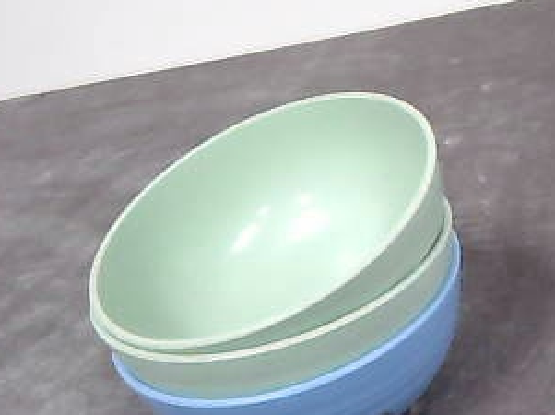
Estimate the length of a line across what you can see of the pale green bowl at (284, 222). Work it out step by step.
Physical size ~ 13.1 cm
Edge pixels: (89, 286), (437, 170)
Size in the image = sqrt((437 - 89)**2 + (286 - 170)**2) = 367 px
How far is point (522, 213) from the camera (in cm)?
42.8
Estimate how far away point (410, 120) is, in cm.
30.3
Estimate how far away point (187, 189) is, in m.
0.346
